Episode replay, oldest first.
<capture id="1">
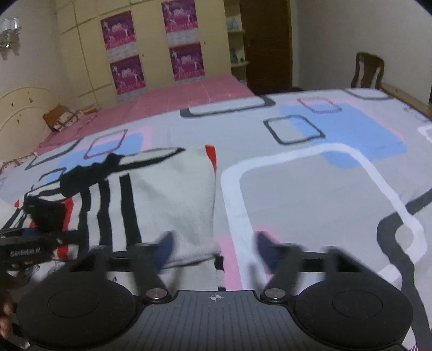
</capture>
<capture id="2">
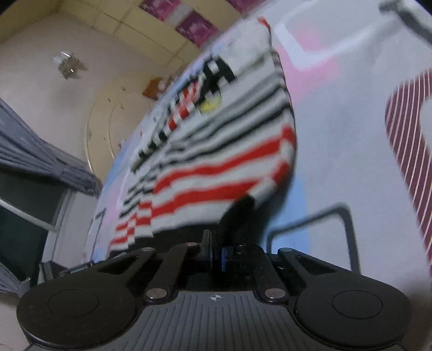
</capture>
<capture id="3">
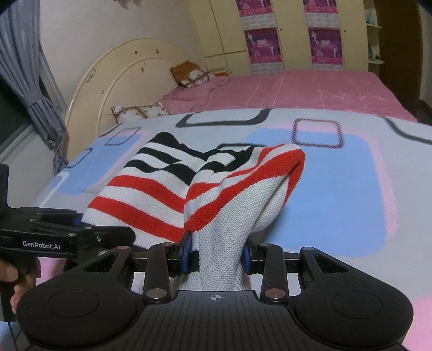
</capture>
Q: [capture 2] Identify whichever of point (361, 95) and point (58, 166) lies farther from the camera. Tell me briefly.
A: Point (58, 166) is further.
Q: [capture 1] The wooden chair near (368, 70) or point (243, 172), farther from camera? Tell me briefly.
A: Probably the wooden chair near (368, 70).
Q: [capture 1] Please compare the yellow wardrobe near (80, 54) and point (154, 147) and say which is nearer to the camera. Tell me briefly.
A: Point (154, 147) is closer.
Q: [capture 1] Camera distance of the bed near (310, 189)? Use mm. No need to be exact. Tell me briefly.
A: 260 mm, roughly.
